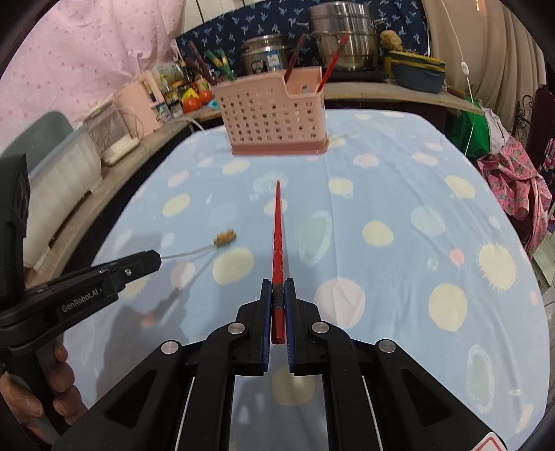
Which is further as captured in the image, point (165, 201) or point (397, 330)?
point (165, 201)

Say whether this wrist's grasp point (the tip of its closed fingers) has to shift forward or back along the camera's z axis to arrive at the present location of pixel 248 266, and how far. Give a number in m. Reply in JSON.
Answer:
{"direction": "forward", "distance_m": 0.089}

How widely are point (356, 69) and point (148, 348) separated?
99.5 cm

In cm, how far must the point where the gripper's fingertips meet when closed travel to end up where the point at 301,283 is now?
6.8

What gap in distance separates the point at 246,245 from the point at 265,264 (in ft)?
0.119

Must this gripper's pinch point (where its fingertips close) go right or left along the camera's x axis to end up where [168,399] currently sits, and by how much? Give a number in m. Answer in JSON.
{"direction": "left", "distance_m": 0.034}

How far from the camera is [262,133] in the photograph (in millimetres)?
345

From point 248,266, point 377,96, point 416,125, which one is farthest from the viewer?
point 377,96

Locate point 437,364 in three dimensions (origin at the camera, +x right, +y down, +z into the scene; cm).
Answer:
(12.8, 10.6, 11.3)

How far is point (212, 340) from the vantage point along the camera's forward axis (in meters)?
0.067

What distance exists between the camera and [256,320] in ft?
0.274

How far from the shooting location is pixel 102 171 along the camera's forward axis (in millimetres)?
536

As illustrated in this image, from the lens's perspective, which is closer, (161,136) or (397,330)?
(397,330)

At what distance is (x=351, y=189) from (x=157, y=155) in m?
0.535

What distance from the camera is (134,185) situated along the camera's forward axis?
450 mm

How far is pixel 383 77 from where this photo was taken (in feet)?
1.984

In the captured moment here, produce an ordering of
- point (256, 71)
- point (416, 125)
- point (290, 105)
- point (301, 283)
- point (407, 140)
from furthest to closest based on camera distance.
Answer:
point (256, 71) → point (416, 125) → point (407, 140) → point (290, 105) → point (301, 283)

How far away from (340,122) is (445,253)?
367mm

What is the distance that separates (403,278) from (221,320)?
6.82 inches

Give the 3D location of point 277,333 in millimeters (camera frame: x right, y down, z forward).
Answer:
(-1, 51, 102)

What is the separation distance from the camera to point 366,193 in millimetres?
255

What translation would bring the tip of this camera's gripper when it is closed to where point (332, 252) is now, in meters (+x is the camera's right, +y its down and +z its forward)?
(0.052, -0.018, 0.079)

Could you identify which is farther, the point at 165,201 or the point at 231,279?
the point at 165,201

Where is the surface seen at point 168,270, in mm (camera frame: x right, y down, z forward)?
(-135, 45, 236)

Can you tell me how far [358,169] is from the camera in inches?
11.44

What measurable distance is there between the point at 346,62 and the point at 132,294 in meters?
0.952

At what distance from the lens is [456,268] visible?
16.0cm
